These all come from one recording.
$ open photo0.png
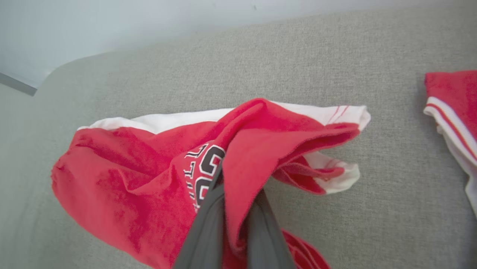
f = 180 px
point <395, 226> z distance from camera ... 12.0cm.
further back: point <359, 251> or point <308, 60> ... Point <308, 60>.
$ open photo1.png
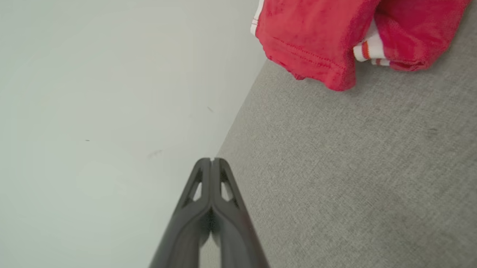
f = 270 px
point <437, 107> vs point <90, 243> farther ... Point <90, 243>.
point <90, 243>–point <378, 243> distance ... 83.8cm.
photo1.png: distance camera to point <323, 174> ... 20.0cm.
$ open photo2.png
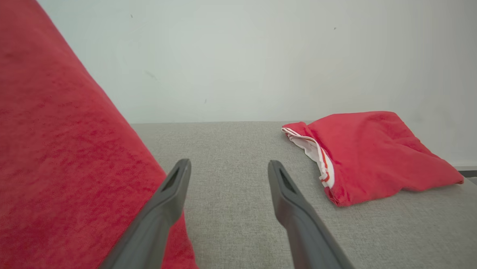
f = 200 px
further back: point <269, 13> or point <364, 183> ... Point <269, 13>.
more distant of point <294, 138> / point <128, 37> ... Point <128, 37>.
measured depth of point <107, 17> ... 56.3cm.
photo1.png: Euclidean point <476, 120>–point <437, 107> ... 2.0cm.
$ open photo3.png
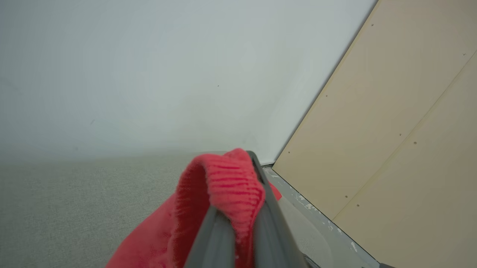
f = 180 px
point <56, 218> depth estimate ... 26.0cm.
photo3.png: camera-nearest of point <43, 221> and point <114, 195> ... Point <43, 221>.
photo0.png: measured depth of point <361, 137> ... 14.7cm.
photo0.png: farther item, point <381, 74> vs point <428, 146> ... Point <381, 74>.
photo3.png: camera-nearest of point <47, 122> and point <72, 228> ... Point <72, 228>.
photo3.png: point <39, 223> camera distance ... 24.5cm.
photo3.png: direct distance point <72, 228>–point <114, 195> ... 8.9cm.
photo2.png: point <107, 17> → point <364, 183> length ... 73.0cm.
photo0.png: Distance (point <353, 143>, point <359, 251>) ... 8.0cm.
